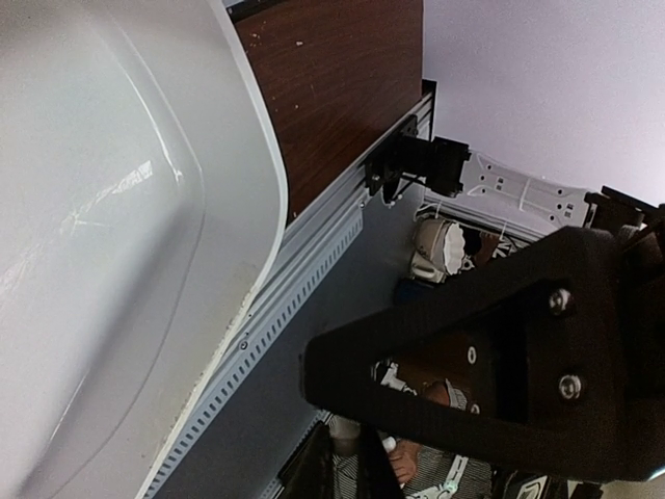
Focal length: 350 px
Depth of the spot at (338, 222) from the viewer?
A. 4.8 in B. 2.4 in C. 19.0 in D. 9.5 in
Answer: C. 19.0 in
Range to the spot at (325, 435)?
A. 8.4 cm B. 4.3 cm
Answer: A. 8.4 cm
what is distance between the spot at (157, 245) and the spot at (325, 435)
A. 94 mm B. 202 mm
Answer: B. 202 mm
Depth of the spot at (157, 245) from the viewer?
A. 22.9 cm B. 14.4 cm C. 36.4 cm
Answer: A. 22.9 cm
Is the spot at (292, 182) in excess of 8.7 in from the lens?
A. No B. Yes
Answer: B. Yes
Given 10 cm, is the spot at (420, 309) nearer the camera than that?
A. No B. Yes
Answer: B. Yes
